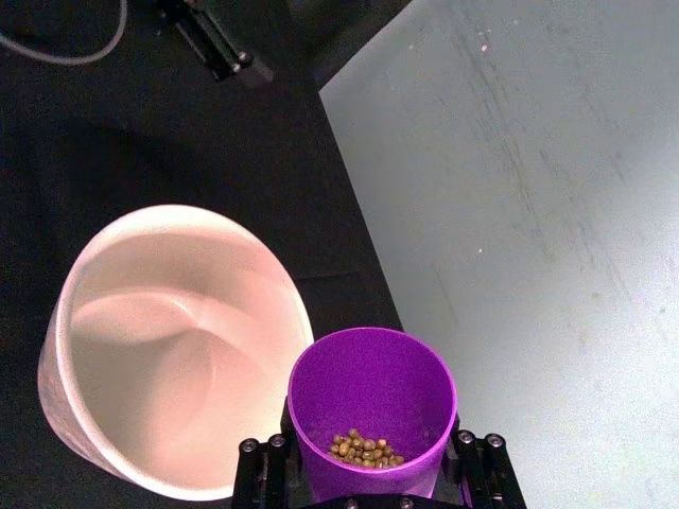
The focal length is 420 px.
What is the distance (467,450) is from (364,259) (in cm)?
35.0

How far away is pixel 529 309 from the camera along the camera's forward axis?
685 millimetres

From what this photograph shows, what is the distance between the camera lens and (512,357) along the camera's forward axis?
0.702 metres

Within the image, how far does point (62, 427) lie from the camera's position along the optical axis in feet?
0.579

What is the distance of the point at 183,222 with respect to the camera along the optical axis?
8.31 inches

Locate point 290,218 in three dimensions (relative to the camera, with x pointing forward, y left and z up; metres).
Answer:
(0.406, 0.047, 0.035)

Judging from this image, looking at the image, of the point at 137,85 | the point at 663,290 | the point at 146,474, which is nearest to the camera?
the point at 146,474

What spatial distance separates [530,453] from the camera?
0.691 meters

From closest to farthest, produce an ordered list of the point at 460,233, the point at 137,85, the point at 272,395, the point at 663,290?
the point at 272,395, the point at 137,85, the point at 663,290, the point at 460,233

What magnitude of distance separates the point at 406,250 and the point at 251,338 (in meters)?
0.580

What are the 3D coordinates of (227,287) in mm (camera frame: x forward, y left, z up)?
(256, 68, -20)

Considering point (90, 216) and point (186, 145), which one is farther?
point (186, 145)

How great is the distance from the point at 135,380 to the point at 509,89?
0.706 m

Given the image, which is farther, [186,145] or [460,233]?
[460,233]

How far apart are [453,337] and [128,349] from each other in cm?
63.1

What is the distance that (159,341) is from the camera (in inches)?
9.42

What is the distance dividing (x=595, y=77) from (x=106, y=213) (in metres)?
0.693

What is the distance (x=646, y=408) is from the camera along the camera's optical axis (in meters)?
0.601

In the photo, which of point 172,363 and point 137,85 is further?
point 137,85

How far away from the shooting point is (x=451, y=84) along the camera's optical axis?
74.8 cm

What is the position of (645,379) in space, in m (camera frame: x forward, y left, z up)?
(0.601, -0.446, -0.181)

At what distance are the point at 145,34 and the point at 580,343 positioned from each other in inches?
27.36

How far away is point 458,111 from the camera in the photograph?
0.742 meters
